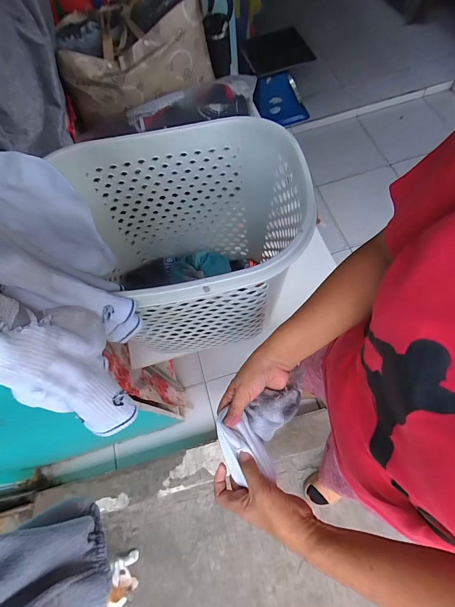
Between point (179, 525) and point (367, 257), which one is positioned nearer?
point (367, 257)

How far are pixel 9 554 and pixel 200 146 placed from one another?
573mm

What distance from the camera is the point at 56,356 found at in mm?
305

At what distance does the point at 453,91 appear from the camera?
172.3 centimetres

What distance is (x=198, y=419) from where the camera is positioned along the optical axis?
123.1 cm

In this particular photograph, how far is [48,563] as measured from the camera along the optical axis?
0.211m

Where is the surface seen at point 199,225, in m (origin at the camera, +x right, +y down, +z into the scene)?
(-0.067, -0.187, 0.740)

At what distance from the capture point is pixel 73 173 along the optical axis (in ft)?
1.863

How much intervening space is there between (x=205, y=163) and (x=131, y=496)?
107.2 centimetres

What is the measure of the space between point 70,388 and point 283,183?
44.8 cm

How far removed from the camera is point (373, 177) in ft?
5.295

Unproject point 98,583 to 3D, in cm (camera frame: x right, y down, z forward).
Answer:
(-9.5, 20.8, 22.9)

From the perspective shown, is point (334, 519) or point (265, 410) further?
point (334, 519)

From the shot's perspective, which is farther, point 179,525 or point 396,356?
point 179,525

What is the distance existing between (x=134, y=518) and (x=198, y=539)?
23.5cm

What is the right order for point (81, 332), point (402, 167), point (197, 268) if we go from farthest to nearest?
point (402, 167) → point (197, 268) → point (81, 332)

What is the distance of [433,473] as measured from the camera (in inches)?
8.13

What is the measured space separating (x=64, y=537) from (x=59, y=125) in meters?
0.844

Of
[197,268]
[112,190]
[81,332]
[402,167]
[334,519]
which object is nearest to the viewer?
[81,332]

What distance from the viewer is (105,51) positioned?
917mm

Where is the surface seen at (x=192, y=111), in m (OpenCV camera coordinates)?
(-0.098, -0.538, 0.864)

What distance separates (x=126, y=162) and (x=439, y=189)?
1.674 feet

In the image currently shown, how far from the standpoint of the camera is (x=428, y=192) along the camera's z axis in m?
0.250
